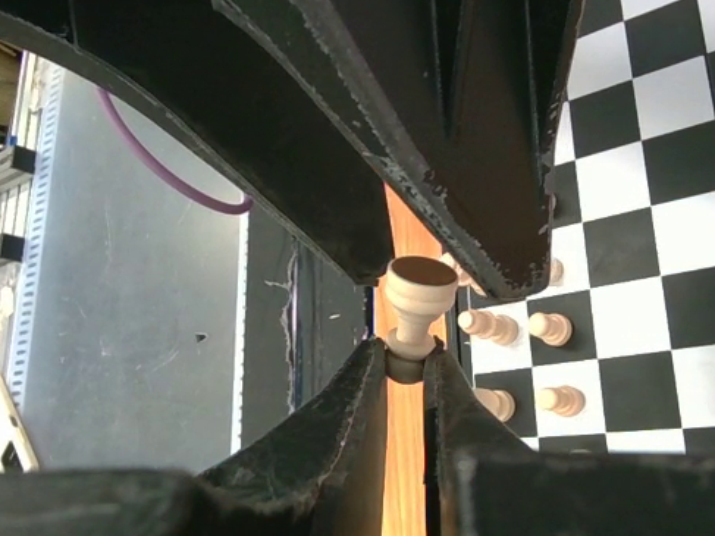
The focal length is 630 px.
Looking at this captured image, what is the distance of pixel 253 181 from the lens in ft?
0.47

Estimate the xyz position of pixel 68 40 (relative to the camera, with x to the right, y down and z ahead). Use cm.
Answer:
(-5.3, -4.2, 12.4)

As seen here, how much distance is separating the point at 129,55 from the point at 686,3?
0.951 ft

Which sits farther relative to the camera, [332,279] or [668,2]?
[332,279]

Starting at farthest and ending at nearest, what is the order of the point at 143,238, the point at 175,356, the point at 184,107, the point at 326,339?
1. the point at 143,238
2. the point at 175,356
3. the point at 326,339
4. the point at 184,107

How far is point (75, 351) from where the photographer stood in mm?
655

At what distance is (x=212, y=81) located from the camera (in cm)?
13.8

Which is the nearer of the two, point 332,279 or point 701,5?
point 701,5

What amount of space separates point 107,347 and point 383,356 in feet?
1.78

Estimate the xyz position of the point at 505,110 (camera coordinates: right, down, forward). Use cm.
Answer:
(2.6, -2.7, 10.7)

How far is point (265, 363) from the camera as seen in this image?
47.5cm

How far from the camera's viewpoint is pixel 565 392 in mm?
294

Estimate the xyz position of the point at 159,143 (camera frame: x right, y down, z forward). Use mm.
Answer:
(-189, -120, 638)

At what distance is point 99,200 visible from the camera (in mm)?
690

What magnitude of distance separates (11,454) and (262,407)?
37.3 cm

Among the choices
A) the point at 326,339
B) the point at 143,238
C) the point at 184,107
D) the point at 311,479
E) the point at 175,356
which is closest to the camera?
the point at 311,479

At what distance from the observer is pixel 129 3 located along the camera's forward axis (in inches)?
5.11

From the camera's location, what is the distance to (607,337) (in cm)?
29.7

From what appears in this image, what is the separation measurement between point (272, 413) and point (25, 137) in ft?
1.94

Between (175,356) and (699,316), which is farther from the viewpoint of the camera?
(175,356)

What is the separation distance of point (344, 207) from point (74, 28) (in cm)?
6.5

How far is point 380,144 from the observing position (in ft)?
0.32

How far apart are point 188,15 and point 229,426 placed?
395 mm
